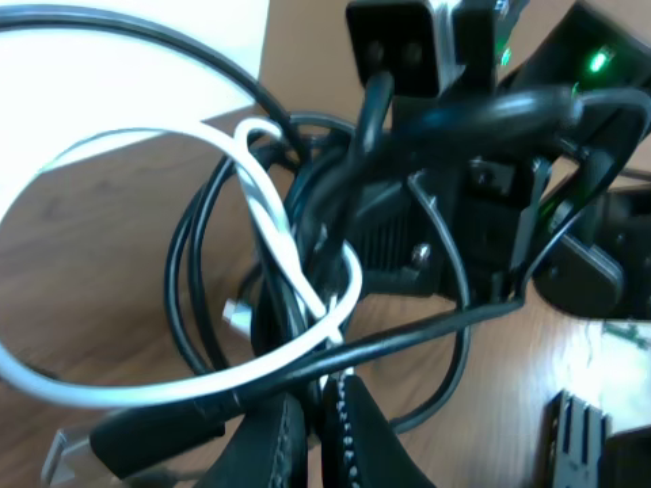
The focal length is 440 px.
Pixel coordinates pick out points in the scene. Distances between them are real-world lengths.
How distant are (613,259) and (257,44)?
0.856 m

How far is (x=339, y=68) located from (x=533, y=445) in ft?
2.335

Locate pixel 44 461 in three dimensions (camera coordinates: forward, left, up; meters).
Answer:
(0.343, 0.225, -0.174)

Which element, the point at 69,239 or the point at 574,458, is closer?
the point at 574,458

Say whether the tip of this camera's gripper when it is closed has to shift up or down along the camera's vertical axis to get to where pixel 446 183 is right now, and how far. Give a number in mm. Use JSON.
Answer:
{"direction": "up", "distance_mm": 58}

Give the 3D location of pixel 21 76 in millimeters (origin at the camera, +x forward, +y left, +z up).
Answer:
(530, 376, 206)

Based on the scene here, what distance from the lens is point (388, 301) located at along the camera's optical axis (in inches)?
24.02

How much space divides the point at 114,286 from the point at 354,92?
591 millimetres

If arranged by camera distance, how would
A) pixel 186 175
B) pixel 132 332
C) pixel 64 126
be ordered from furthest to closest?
pixel 186 175 → pixel 64 126 → pixel 132 332

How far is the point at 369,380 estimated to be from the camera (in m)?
0.497

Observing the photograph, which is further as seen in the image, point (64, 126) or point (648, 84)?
point (64, 126)

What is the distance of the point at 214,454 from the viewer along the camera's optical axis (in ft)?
1.267

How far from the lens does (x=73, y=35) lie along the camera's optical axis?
0.564 meters

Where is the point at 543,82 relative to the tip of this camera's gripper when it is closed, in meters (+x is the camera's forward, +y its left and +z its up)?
(0.113, -0.105, 0.110)

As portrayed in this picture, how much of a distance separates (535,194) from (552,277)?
7.8 centimetres

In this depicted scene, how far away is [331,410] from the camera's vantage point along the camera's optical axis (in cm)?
8.0

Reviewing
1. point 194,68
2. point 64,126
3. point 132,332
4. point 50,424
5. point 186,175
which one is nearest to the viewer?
point 50,424

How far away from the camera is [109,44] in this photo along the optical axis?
2.016ft

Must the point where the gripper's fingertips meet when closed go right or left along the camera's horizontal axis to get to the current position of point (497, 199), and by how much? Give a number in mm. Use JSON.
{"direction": "right", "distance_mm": 74}

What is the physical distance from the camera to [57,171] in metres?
0.631

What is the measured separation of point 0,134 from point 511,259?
622mm

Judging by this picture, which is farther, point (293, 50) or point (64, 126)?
point (293, 50)

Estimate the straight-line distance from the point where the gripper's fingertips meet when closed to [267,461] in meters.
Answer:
0.036

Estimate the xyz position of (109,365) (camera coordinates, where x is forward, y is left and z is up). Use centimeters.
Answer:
(42.2, 21.1, -11.8)

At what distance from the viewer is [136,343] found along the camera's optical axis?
1.473 ft

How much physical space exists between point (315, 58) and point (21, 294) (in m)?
0.676

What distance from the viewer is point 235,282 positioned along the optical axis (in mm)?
558
